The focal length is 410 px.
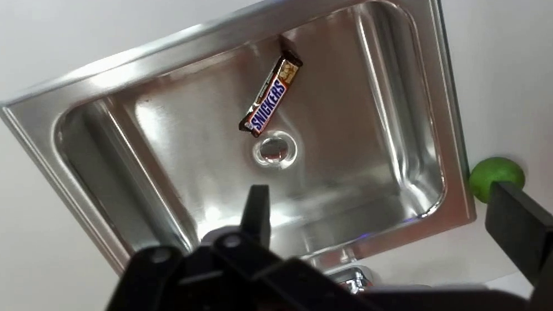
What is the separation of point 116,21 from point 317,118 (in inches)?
11.47

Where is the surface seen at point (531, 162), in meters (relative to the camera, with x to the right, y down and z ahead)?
(0.334, 0.009, 0.510)

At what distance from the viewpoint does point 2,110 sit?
0.444 m

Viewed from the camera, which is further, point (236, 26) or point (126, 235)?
point (126, 235)

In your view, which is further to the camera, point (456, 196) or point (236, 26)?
point (456, 196)

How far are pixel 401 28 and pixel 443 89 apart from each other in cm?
8.7

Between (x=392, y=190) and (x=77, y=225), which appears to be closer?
(x=77, y=225)

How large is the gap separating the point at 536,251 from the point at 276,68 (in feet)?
1.488

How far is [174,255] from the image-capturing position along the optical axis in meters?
0.110

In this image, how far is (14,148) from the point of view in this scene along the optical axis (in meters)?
0.473

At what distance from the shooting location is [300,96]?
573 mm

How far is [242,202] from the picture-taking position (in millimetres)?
646

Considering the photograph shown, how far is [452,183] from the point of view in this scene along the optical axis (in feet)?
1.708

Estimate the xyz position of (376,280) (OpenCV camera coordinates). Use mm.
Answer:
(149, 184, 593)

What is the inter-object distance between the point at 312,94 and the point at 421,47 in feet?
0.571

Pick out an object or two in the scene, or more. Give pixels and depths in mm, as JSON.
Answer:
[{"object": "round drain", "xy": [275, 149], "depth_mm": 608}, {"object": "steel sink", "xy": [445, 124], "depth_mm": 484}]

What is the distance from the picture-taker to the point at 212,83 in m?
0.558

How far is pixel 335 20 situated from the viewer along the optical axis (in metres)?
0.527
